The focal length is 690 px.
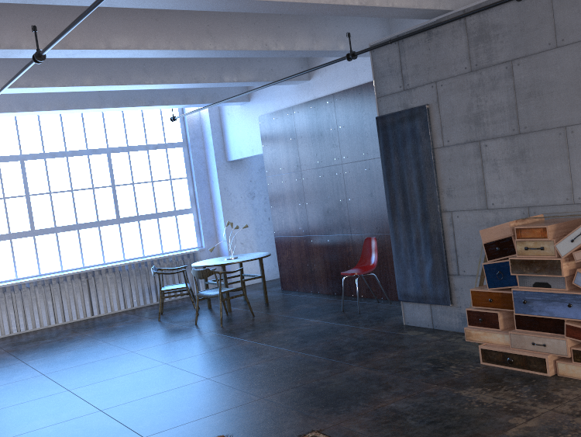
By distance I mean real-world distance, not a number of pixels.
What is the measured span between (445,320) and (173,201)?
7.33m

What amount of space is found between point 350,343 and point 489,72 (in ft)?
10.7

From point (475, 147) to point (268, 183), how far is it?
5901mm

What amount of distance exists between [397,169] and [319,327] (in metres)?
2.31

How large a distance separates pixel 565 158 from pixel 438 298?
2.25 metres

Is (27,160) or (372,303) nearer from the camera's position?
(372,303)

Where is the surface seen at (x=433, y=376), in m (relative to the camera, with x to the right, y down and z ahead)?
(1.26, 1.39, 5.99)

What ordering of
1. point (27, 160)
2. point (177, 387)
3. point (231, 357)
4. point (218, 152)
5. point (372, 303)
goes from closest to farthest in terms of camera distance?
point (177, 387)
point (231, 357)
point (372, 303)
point (27, 160)
point (218, 152)

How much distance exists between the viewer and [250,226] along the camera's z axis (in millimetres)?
13890

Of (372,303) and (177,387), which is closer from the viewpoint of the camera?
(177,387)

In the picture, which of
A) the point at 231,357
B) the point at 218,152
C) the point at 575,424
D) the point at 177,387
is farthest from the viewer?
the point at 218,152

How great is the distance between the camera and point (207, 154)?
45.1 ft

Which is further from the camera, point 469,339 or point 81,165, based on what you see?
point 81,165

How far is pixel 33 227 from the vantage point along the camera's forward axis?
39.8ft

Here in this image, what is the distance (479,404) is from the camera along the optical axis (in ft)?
16.8

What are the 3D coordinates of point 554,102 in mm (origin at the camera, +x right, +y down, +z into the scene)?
(2370, -1038, 6095)

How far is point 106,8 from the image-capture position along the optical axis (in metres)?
7.17

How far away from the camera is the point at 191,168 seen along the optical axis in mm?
13764

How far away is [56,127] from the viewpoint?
40.8ft

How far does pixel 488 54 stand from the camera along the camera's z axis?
6638mm

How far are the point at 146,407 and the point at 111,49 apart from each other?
3.61 meters

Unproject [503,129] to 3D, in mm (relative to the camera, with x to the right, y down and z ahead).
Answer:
(2067, -866, 6607)

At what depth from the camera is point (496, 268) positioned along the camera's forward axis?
6028 mm
